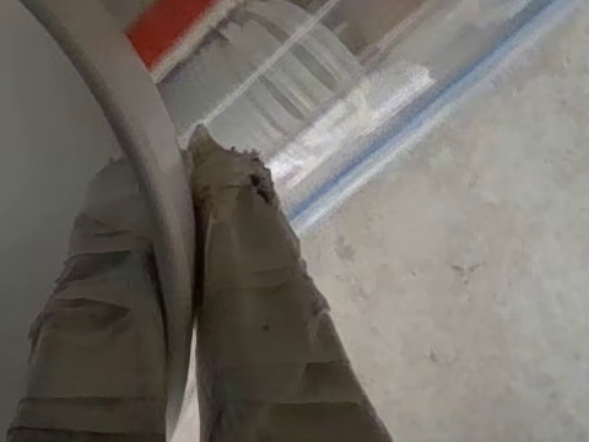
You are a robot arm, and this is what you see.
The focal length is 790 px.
The spot at (504, 3) appears at a camera distance of 337 mm.
The spot at (338, 39) lies at roughly 363 mm from the camera.
Between the spot at (334, 58) and the spot at (341, 283), the one closer to the camera is the spot at (334, 58).
The spot at (358, 151) sits 362 mm from the camera.
The spot at (383, 340) is at a depth of 723 mm.
The real-world distance between the spot at (347, 0) and the spot at (358, 151) is approximately 68 mm.
From the look of it, the spot at (347, 0) is 363 mm from the camera.
